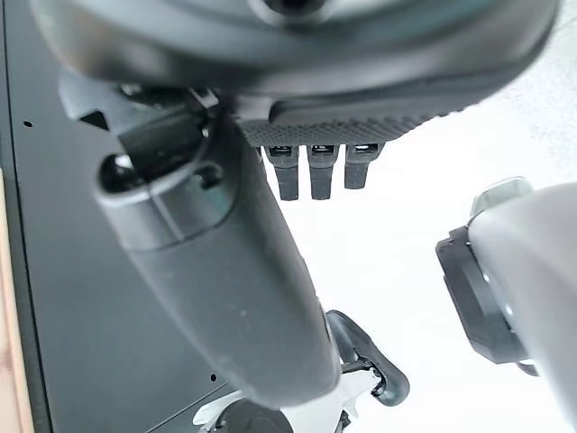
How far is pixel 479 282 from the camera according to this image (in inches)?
6.67

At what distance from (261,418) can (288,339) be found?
0.980 feet

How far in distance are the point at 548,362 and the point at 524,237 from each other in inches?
2.45

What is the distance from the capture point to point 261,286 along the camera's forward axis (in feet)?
0.214

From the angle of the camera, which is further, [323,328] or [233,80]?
[323,328]

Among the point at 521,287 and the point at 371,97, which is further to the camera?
the point at 521,287

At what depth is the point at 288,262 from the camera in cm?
7.1

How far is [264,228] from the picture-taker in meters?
0.064

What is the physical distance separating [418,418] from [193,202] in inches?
24.13

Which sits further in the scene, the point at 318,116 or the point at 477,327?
the point at 477,327

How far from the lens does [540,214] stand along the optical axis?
15.1 centimetres

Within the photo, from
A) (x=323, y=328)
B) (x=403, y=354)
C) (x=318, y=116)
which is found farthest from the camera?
(x=403, y=354)

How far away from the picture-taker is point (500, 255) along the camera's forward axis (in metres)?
0.157

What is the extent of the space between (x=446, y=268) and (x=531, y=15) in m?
0.179

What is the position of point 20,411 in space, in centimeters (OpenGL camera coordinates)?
(-28.3, -19.8, -27.6)

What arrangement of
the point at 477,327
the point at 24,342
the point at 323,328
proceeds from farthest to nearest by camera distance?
1. the point at 24,342
2. the point at 477,327
3. the point at 323,328

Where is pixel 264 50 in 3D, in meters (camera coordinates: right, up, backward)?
(-0.004, 0.028, -0.044)

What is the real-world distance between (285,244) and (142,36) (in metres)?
0.050

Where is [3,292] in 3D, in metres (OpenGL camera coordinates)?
(-0.334, -0.080, -0.311)

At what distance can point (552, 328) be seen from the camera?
0.408 ft

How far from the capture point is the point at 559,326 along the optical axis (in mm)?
121

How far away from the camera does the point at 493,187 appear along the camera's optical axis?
208 millimetres
